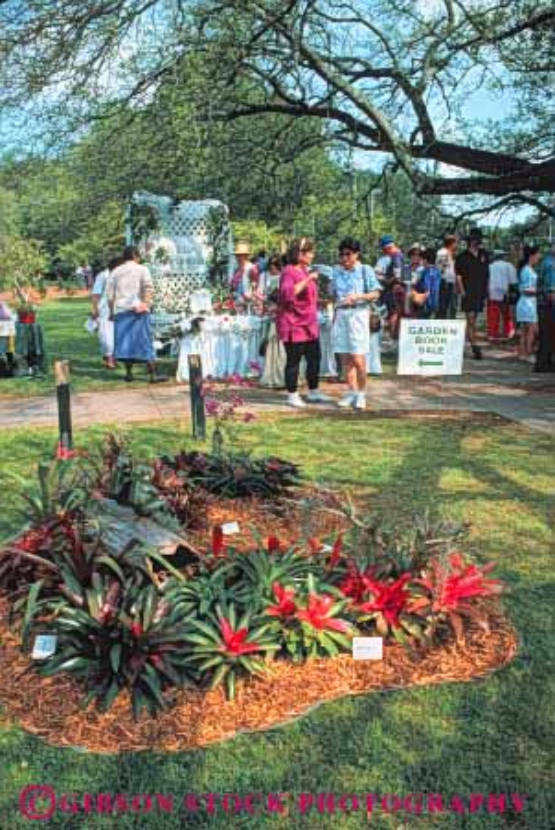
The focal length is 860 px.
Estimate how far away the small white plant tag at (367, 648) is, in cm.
356.0
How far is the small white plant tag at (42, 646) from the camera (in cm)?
355.7
